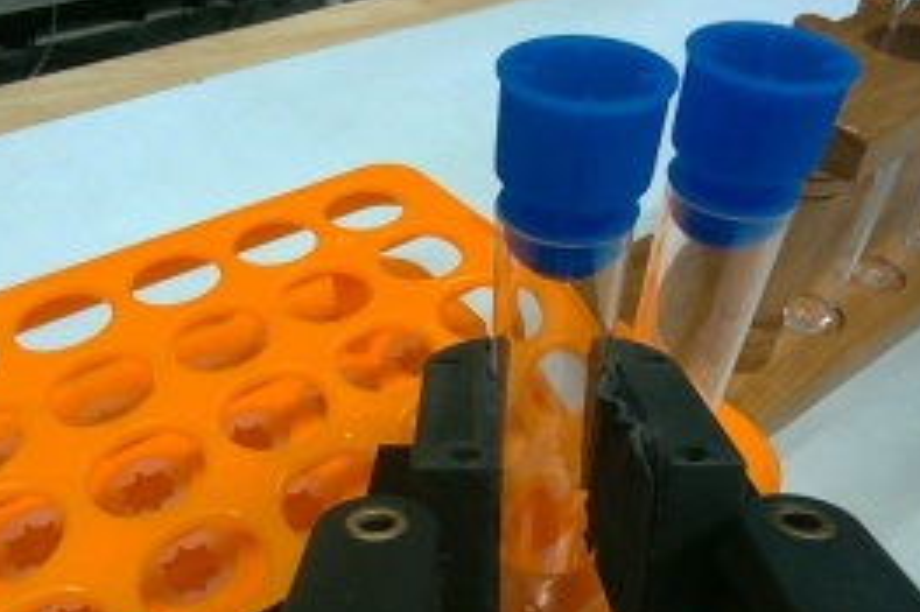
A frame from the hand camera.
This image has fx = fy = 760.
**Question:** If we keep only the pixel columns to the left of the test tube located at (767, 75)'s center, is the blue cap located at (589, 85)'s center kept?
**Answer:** Yes

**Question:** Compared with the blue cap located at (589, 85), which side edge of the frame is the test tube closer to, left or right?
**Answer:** Right

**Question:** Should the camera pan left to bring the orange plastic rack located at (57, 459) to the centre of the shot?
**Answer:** Yes

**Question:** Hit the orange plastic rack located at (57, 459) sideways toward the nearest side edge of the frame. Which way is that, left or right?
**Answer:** Left

